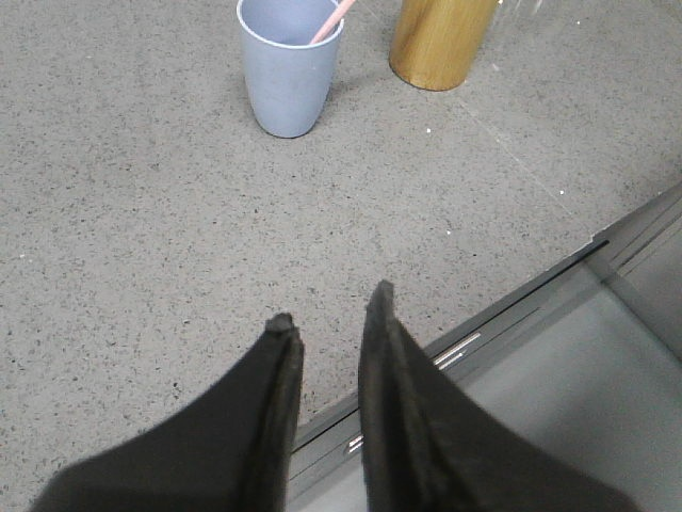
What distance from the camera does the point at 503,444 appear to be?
70mm

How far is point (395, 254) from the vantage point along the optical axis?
15.98 inches

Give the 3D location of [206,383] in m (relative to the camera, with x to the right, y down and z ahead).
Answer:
(-0.087, 0.096, 0.335)

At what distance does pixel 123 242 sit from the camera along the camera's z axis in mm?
384

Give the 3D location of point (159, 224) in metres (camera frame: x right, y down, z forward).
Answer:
(-0.138, -0.006, 0.396)

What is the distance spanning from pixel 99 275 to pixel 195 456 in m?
0.340

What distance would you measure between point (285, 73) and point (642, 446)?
45.09 inches

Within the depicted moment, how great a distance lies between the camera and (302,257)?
1.295ft

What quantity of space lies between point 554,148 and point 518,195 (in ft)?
0.245

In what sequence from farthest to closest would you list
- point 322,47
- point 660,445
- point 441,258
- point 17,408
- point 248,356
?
point 660,445 > point 441,258 > point 322,47 > point 17,408 > point 248,356

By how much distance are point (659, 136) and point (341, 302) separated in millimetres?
372

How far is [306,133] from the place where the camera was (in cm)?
46.4

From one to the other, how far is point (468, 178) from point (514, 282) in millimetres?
103

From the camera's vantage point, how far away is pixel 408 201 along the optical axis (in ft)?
1.432

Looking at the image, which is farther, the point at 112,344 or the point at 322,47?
the point at 322,47

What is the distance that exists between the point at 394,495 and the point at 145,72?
482 millimetres

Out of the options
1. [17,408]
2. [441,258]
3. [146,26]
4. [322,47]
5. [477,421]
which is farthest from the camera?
[146,26]

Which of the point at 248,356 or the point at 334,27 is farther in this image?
the point at 334,27

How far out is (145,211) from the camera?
40.0cm

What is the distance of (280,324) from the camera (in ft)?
0.357

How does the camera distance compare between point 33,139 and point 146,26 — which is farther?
point 146,26

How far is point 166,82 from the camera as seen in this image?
479 millimetres

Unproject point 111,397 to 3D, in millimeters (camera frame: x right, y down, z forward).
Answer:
(-142, 101, 324)
